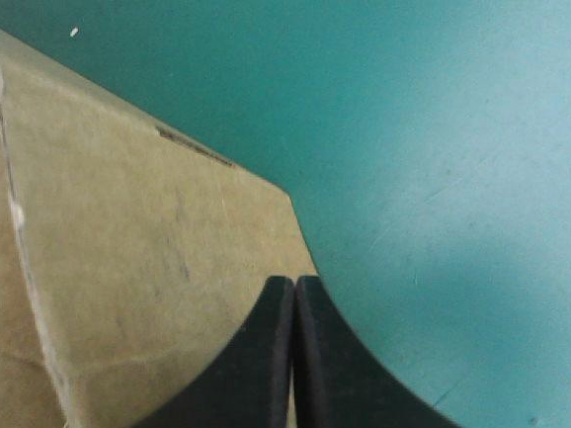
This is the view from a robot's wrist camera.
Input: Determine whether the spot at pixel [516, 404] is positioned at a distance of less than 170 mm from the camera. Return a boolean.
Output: False
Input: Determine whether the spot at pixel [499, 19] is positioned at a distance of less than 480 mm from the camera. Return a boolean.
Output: True
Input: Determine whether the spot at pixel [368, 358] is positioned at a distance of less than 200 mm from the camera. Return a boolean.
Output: True
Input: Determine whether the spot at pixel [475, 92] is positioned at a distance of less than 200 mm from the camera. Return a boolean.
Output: False
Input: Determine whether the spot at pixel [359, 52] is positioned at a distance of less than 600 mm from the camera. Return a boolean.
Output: True
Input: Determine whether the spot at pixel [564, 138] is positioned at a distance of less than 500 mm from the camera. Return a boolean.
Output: True
